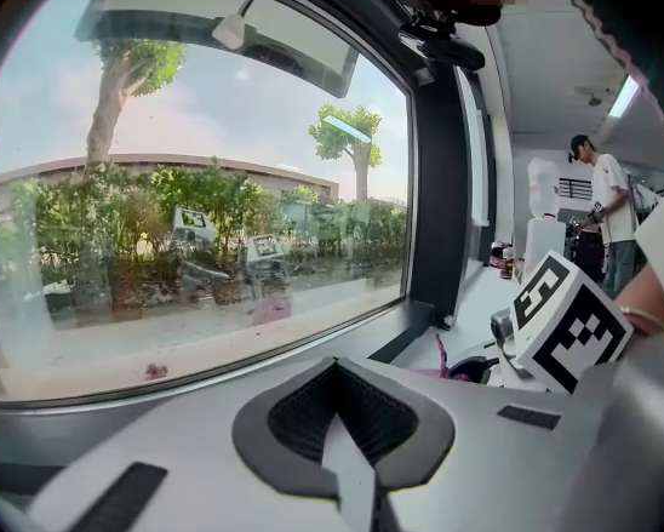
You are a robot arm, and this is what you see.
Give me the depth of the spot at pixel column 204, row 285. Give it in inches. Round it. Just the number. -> 7
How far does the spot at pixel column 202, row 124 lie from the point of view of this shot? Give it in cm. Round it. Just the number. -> 14
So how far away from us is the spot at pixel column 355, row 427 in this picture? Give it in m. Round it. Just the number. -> 0.08
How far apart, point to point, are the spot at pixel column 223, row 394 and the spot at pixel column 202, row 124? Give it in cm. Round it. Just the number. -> 28
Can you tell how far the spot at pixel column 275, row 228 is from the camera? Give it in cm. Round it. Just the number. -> 22
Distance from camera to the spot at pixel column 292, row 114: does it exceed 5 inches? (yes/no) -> yes
